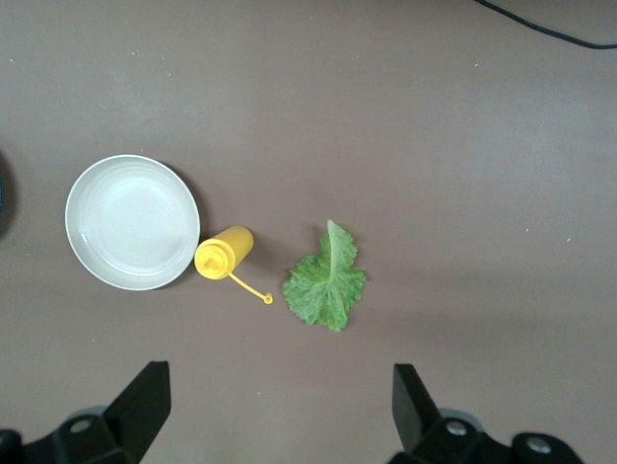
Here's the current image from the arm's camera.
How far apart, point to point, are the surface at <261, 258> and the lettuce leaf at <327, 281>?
About 107 millimetres
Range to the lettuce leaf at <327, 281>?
About 559 millimetres
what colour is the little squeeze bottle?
bright yellow
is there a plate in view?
yes, there is
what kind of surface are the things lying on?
they're on a plain, smooth greyish-brown surface.
